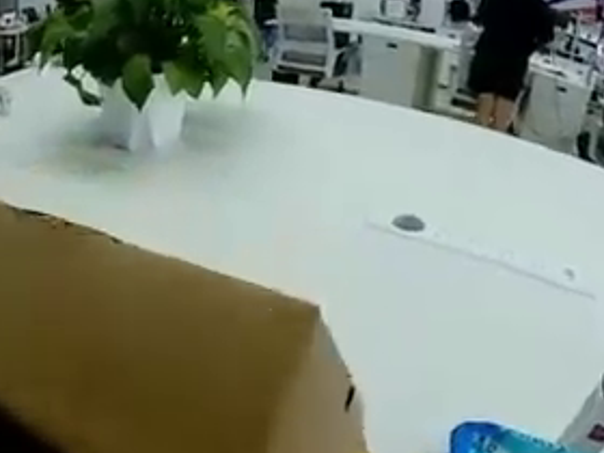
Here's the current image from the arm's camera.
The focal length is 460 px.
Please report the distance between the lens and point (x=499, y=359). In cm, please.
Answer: 35.5 centimetres, roughly.
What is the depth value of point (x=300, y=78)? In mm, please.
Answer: That's 3574 millimetres.
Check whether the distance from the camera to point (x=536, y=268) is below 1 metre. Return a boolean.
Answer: true
